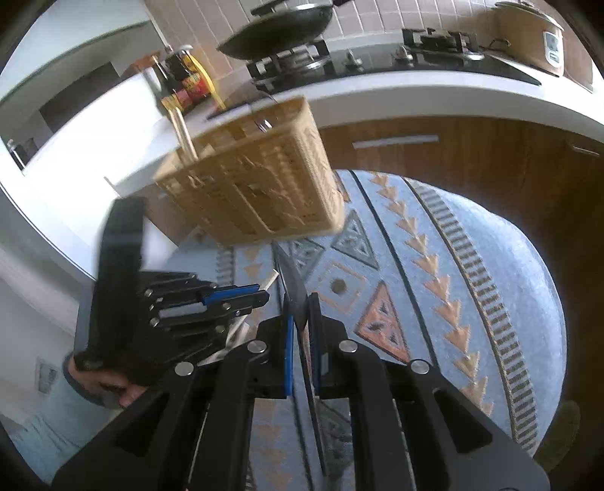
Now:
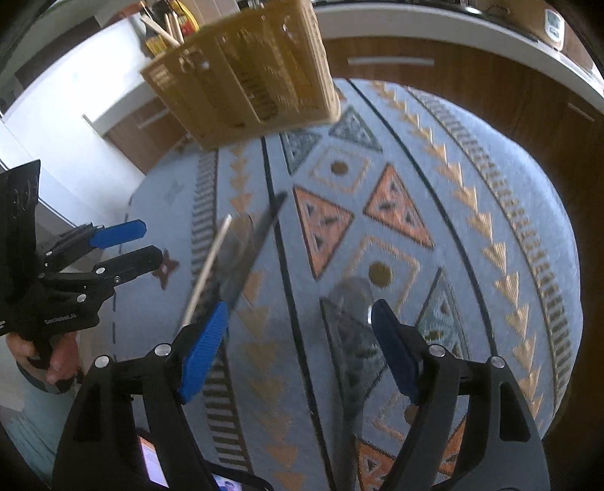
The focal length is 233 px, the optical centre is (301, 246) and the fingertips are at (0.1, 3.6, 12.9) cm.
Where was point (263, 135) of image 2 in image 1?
[273, 241]
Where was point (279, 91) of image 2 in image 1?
[283, 209]
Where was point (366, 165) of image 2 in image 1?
[361, 283]
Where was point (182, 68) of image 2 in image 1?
[193, 184]
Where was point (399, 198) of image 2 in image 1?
[387, 320]
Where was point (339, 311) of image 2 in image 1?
[329, 409]
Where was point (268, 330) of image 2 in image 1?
[277, 417]
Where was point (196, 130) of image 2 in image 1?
[212, 231]
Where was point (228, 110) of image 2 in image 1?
[239, 220]
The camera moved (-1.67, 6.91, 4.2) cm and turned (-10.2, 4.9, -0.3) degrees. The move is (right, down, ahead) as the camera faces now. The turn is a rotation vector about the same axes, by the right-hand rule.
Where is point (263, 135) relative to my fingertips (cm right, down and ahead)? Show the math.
In image 1: (273, 241)
Lens distortion: too large to triangulate
Depth by eye ≈ 24.7 cm
Right of the camera ≈ -4.4 cm
Down from the camera ≈ -12.9 cm
From the fingertips = (right, down, depth) − fingertips = (-4.4, -12.9, 24.7) − (0.1, 3.6, 12.9) = (-4.5, -16.5, 11.8) cm
Would closing now pinch that exact spot? no
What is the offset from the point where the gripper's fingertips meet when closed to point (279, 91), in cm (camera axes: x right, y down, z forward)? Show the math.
In image 1: (283, 209)
Lens distortion: too large to triangulate
Depth by eye ≈ 19.1 cm
Right of the camera ≈ -2.1 cm
Down from the camera ≈ -15.2 cm
From the fingertips = (right, down, depth) − fingertips = (-2.1, -15.2, 19.1) − (0.1, 3.6, 12.9) = (-2.2, -18.8, 6.2) cm
Would closing now pinch that exact spot? no
